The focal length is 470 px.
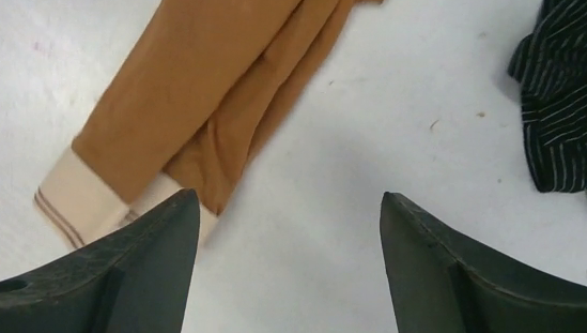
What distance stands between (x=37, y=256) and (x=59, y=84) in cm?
10.3

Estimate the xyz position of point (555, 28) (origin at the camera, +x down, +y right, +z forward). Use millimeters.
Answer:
(-73, 138, 239)

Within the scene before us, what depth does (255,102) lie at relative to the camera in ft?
0.816

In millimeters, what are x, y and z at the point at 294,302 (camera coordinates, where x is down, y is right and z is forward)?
(84, 1, 292)

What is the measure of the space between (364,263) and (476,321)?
22.0 centimetres

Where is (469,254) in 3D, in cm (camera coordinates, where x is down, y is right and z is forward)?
(1.7, 3.5, 9.2)

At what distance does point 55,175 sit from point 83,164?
0.84 inches

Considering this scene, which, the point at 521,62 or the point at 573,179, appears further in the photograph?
the point at 573,179

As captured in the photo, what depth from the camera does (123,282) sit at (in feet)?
0.278

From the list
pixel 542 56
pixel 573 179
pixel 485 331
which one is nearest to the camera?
pixel 485 331

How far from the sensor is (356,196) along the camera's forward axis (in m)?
0.280

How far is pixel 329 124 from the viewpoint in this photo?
27.0cm

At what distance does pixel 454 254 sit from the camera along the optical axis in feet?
0.302

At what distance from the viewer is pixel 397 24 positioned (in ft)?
0.852

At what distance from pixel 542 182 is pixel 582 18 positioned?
0.094 meters

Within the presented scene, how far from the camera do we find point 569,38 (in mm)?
237

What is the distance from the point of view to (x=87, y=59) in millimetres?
255

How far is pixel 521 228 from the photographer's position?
290 millimetres

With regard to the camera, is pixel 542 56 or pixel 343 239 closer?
pixel 542 56

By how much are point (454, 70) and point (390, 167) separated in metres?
0.068

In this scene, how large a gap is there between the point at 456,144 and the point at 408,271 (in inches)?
7.15

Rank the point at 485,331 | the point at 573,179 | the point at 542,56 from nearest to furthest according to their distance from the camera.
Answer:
the point at 485,331
the point at 542,56
the point at 573,179
